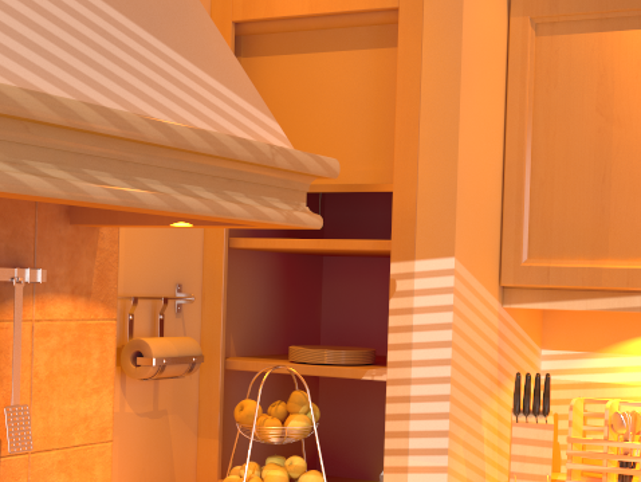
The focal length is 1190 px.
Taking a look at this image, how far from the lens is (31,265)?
233 cm

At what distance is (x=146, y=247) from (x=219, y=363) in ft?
1.19

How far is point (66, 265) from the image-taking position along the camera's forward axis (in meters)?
2.41

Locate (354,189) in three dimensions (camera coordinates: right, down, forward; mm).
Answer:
(84, -123, 2908)

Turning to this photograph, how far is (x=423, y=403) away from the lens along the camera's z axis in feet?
8.91

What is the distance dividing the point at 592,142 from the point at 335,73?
25.5 inches

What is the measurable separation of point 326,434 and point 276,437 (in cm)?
86

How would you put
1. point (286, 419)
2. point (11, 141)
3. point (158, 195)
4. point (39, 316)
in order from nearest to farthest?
point (11, 141) < point (158, 195) < point (39, 316) < point (286, 419)

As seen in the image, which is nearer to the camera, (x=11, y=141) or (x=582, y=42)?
(x=11, y=141)

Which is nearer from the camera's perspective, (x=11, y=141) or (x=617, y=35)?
(x=11, y=141)

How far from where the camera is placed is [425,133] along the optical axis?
2.75 m

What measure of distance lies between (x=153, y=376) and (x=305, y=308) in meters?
0.84

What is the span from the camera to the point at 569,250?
112 inches

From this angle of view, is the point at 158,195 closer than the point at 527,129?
Yes

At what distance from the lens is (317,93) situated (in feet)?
9.78

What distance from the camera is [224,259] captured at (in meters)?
3.02

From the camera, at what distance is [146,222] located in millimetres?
2318

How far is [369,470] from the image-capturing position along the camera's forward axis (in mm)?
3450

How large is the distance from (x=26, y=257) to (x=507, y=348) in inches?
49.3

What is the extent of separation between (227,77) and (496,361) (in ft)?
3.80

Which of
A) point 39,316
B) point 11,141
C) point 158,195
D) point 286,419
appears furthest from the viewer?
point 286,419

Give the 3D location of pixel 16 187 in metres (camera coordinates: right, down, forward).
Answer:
(-0.39, -0.07, 1.56)

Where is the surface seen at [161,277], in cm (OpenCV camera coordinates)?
(-38, 9, 291)
